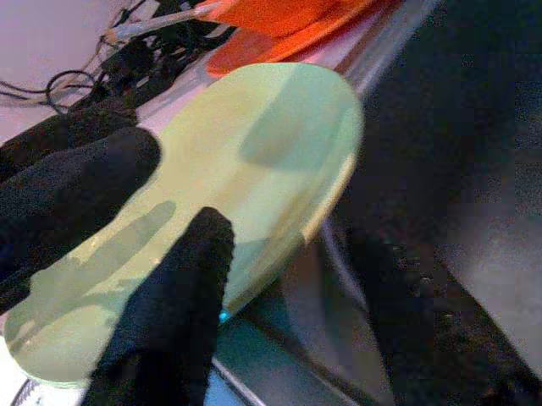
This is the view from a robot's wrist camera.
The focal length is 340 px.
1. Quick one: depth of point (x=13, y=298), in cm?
The camera is 11.2 centimeters from point (x=13, y=298).
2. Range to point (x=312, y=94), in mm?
Close to 175 millimeters.
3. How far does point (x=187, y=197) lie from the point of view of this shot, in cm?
I'd say 20.1 centimeters.
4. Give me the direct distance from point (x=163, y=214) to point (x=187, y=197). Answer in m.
Roughly 0.018 meters in a straight line.
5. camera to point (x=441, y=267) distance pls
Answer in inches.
2.7 inches, roughly.
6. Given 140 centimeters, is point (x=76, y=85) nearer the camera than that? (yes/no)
yes
